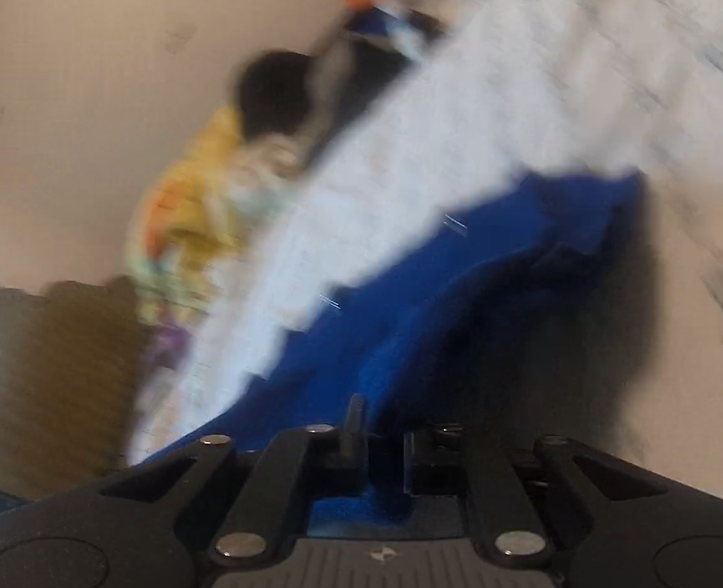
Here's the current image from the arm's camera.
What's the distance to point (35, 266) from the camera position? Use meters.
2.094 meters from the camera.

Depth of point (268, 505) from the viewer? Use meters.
Its depth is about 0.066 meters.

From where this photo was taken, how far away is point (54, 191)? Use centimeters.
214.9 centimeters, roughly.

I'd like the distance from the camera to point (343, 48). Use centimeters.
104.7 centimeters, roughly.

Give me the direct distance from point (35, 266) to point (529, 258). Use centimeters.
Straight line: 263.0 centimeters.

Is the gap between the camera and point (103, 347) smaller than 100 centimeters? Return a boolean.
false

